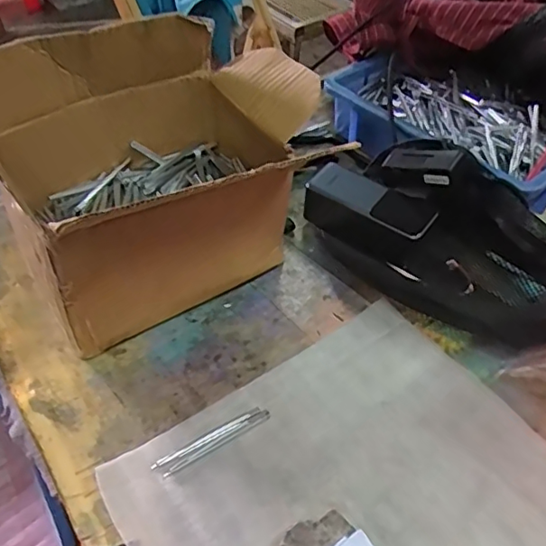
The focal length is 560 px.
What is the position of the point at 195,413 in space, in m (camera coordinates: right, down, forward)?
(-0.063, 0.114, 0.455)

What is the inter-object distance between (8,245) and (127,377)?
0.714 feet

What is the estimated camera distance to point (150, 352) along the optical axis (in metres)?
0.493

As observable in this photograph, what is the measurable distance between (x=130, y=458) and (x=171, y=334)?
121 millimetres

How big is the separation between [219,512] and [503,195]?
0.374m

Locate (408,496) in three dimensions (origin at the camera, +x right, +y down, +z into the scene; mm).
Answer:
(98, 163, 415)

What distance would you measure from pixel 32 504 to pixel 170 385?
313 millimetres

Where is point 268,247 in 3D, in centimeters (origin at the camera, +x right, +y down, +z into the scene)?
(-0.4, -2.4, 52.5)

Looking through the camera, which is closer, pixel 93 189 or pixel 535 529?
pixel 535 529

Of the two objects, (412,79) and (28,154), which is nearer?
(28,154)

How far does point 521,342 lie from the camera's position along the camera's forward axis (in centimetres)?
50.7

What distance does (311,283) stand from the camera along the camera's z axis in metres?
0.549

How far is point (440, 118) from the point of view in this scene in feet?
2.038

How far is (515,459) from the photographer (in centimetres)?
43.6

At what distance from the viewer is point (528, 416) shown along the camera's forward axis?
18.16 inches

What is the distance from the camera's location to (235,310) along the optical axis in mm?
529

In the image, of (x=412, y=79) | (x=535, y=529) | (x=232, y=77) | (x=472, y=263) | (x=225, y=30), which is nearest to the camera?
(x=535, y=529)

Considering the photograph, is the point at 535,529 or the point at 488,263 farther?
the point at 488,263

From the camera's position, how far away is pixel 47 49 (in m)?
0.402

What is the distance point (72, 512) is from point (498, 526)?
300 millimetres

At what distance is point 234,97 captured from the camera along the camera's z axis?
0.488 meters

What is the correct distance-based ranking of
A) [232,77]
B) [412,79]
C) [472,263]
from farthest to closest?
[412,79] > [472,263] > [232,77]

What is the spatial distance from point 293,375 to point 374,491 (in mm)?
110
